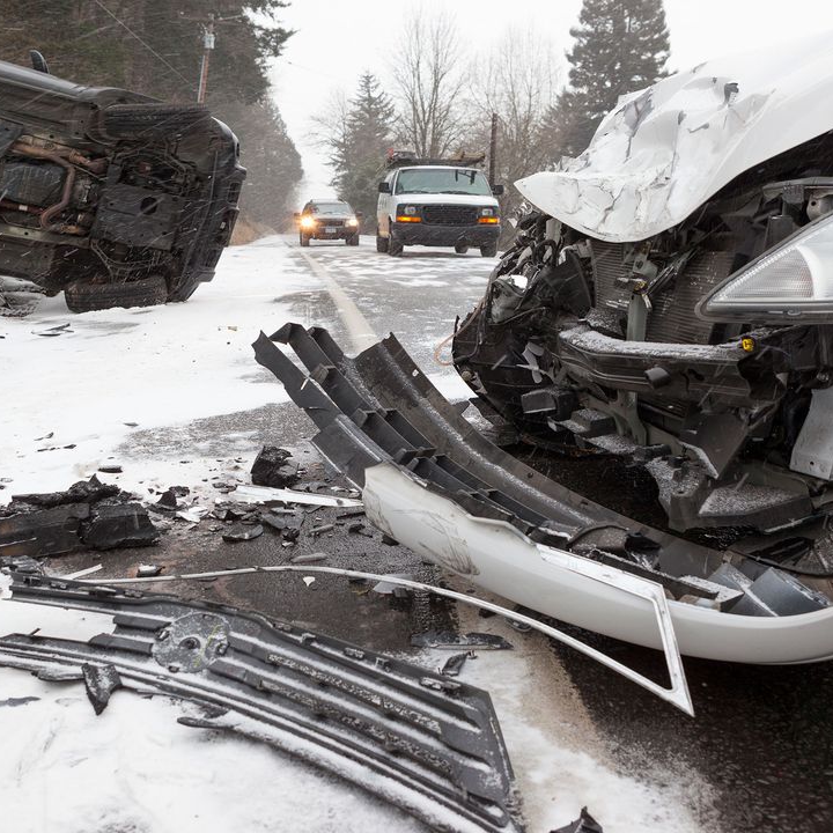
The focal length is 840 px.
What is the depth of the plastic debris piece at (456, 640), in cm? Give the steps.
Opposite edges: (411, 639), (511, 642)
Real span ~ 27.5 cm
Span in the image = sqrt((511 - 411)**2 + (642 - 639)**2) = 100 px
Depth = focal length * real span / span in the image = 840 * 27.5 / 100 = 231.0 cm
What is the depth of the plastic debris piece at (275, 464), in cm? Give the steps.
Opposite edges: (249, 473), (300, 473)
Real span ~ 22.3 cm
Span in the image = 300 - 249 = 51 px
Depth = focal length * real span / span in the image = 840 * 22.3 / 51 = 367.3 cm
